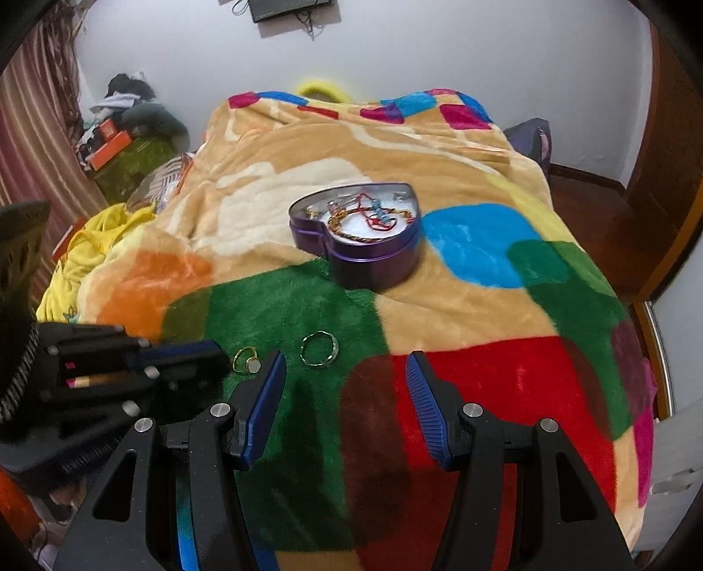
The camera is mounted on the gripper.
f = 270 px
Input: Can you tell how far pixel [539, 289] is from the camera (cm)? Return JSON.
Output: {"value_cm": 14.9}
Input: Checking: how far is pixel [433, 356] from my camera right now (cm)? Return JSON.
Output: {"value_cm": 13.1}
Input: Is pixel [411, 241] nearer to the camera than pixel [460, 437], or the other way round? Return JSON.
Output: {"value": "pixel [460, 437]"}
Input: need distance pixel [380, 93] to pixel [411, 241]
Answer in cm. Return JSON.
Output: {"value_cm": 135.8}
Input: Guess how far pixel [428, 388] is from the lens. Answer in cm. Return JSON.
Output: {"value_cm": 9.0}
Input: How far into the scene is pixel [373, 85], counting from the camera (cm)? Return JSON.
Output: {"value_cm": 107.1}
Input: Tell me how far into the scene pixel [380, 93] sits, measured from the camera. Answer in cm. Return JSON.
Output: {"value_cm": 110.3}
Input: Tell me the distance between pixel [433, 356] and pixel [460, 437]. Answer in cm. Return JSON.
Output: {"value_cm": 6.6}
